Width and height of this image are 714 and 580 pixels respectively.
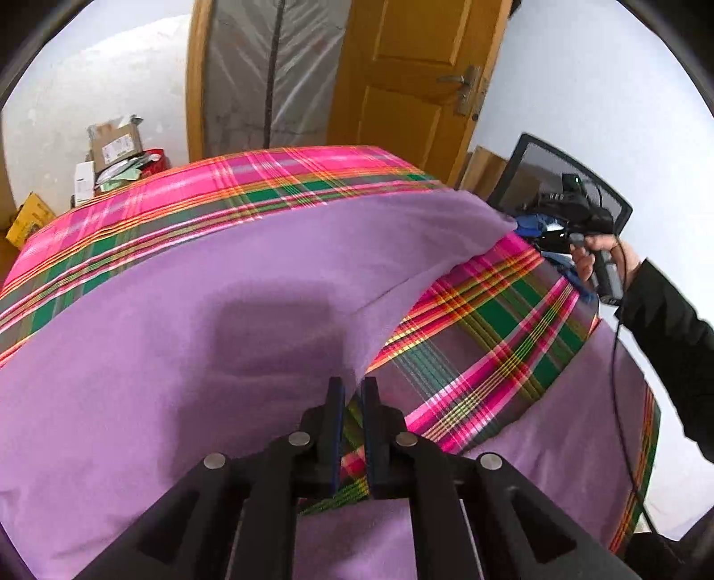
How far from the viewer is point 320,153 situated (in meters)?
0.433

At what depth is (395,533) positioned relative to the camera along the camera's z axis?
0.098m

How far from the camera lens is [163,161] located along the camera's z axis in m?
0.746

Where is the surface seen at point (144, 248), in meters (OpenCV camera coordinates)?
(-0.204, -0.063, 0.204)

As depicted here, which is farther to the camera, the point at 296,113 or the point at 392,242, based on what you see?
the point at 296,113

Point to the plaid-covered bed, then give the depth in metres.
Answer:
[268, 179], 0.329 metres

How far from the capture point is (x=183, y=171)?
1.073 ft

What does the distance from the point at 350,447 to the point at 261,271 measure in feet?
0.452

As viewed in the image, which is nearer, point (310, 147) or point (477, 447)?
point (477, 447)

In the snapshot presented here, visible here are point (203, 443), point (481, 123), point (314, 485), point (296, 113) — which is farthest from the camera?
point (296, 113)

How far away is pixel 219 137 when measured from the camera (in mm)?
1112

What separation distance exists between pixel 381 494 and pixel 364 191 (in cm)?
34.5

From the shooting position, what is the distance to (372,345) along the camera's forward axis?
6.86 inches

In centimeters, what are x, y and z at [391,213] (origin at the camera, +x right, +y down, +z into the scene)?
(4.1, -10.9, 28.6)

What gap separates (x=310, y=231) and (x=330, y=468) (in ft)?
0.686

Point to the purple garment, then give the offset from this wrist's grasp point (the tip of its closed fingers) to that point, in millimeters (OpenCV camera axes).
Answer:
(188, 339), offset (-105, -18, 20)

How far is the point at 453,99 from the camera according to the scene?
0.629 metres

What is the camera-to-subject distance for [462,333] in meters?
0.199

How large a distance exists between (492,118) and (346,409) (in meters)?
1.172
